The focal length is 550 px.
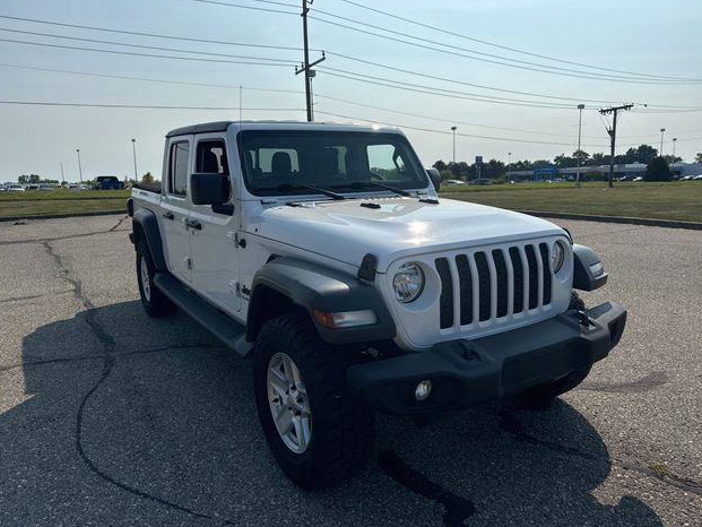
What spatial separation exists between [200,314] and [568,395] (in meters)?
2.88

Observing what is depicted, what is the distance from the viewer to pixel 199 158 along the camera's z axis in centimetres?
461

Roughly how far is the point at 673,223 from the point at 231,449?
13283 mm

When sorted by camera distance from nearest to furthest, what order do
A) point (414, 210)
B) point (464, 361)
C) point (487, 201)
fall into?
point (464, 361) < point (414, 210) < point (487, 201)

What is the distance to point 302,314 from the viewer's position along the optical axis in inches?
116

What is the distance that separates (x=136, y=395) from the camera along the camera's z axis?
4.15 meters

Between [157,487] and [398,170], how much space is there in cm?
298

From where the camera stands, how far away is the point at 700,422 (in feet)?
11.5

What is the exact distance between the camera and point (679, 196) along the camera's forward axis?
25442mm

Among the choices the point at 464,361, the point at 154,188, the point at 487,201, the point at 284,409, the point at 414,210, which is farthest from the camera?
the point at 487,201

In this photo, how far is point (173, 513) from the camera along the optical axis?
2.73 m

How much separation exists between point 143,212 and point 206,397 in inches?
116

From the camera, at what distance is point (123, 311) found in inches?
259

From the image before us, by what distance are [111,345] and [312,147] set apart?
2.81 metres

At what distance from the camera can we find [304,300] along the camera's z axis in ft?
8.66

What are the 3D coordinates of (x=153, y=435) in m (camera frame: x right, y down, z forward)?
(-1.26, 1.10, 3.52)

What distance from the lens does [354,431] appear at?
2.69 metres

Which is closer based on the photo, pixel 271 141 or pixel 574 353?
pixel 574 353

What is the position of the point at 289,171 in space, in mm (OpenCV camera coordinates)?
(-459, -693, 4154)

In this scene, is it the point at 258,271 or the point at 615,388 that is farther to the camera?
the point at 615,388

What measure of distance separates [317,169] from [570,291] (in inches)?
80.4

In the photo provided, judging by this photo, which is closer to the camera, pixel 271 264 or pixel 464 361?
pixel 464 361

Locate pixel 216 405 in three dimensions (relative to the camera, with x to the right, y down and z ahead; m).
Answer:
(-0.96, 1.01, 3.93)
